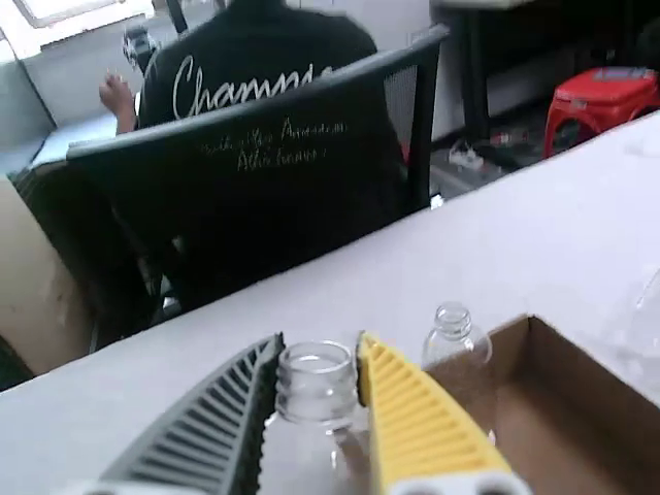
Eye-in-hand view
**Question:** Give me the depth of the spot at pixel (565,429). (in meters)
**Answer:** ~0.332 m.

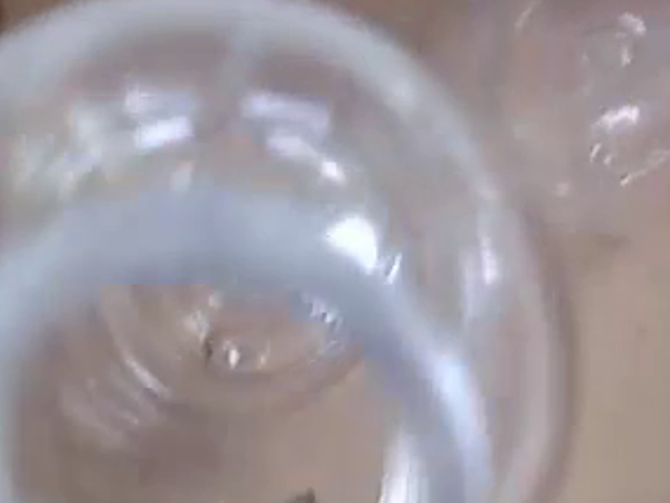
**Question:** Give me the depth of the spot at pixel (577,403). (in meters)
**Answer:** ~0.171 m.

